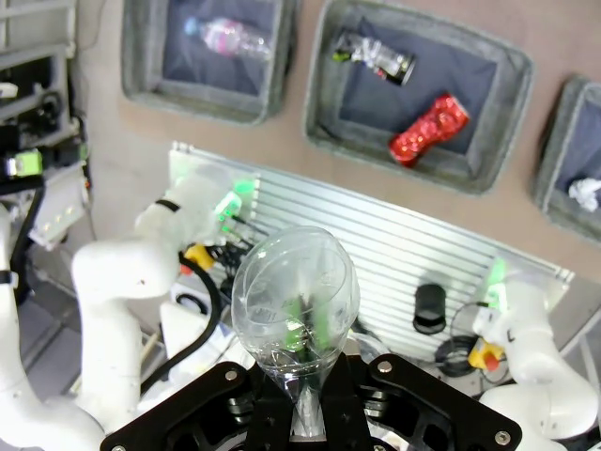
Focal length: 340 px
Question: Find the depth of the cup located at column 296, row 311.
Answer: about 0.102 m

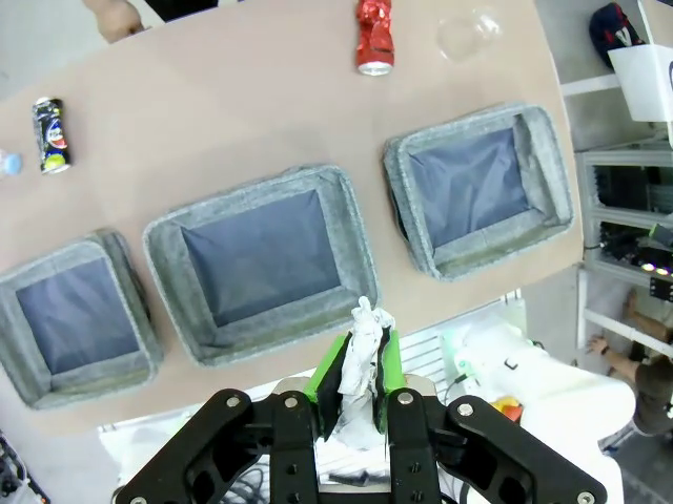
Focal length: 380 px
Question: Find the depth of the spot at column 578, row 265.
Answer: about 1.805 m

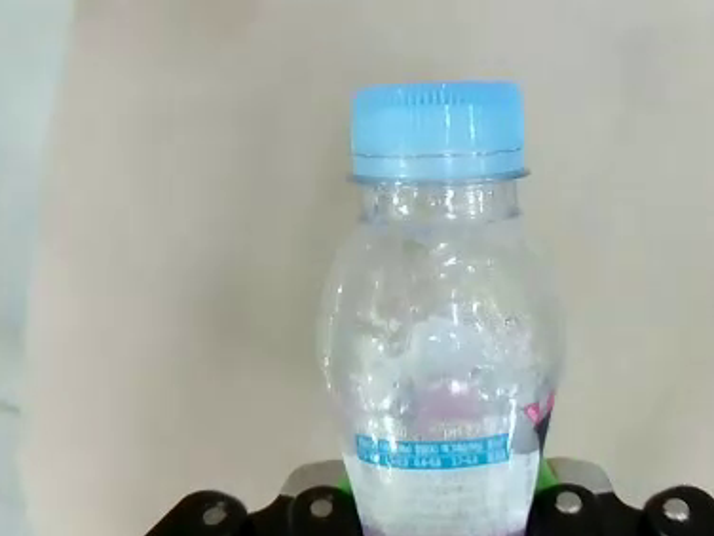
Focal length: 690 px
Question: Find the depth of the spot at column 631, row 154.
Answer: about 0.186 m

